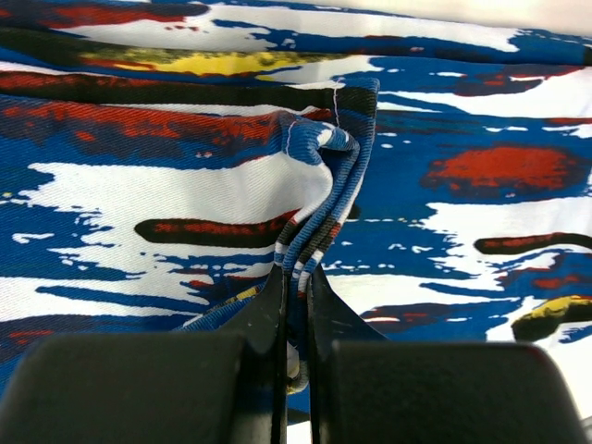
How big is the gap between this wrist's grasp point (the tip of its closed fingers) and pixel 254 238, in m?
0.03

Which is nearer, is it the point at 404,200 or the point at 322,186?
the point at 322,186

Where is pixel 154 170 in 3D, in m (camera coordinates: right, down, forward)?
(-0.060, -0.021, 0.146)

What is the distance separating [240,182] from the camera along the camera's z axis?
0.496 feet

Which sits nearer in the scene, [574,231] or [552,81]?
[552,81]

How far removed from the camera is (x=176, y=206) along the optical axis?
152 millimetres

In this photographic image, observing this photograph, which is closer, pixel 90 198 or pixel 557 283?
pixel 90 198

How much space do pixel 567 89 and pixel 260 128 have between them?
189 mm

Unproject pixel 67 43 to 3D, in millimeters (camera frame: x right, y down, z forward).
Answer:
(-88, -68, 135)

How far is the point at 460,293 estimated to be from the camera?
0.22 meters

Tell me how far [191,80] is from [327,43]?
0.07 meters

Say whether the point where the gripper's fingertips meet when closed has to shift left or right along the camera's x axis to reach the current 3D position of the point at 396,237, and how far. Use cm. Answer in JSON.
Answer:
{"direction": "right", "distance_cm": 5.6}

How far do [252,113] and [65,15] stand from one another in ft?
0.25

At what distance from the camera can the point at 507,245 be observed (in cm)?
23.0

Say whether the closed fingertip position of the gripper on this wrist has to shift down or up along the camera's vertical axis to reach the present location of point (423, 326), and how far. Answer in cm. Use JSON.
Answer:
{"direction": "down", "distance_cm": 4.2}

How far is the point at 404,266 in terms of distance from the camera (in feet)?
0.69

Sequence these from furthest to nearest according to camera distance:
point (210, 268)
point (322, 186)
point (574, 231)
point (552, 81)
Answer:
1. point (574, 231)
2. point (552, 81)
3. point (210, 268)
4. point (322, 186)

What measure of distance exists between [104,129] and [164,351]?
0.13 m

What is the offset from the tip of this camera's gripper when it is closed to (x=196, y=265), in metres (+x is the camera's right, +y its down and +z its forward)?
(-0.045, 0.000, 0.012)

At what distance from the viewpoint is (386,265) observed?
0.21 meters

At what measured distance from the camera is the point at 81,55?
0.447ft

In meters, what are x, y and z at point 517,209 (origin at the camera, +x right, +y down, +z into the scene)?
(0.139, -0.009, 0.231)

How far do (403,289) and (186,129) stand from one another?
146 mm

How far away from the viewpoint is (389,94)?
17.5cm

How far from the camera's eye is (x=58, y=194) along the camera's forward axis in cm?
14.2

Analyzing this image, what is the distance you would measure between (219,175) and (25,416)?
0.13 metres

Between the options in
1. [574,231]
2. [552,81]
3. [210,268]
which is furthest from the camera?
[574,231]
